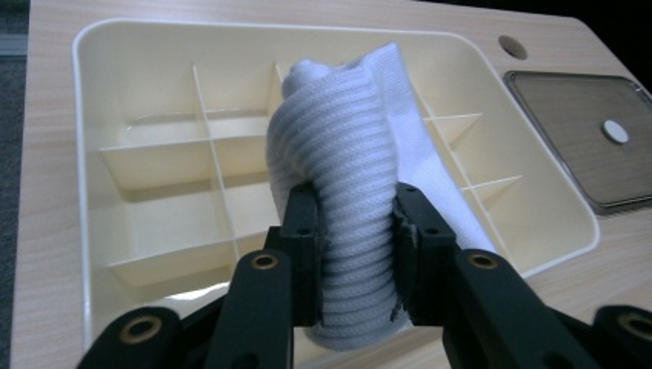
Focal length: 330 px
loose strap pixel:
No loose strap in view
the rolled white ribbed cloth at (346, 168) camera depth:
9 cm
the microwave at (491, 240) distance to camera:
Not found
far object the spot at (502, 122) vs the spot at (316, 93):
The spot at (502, 122)
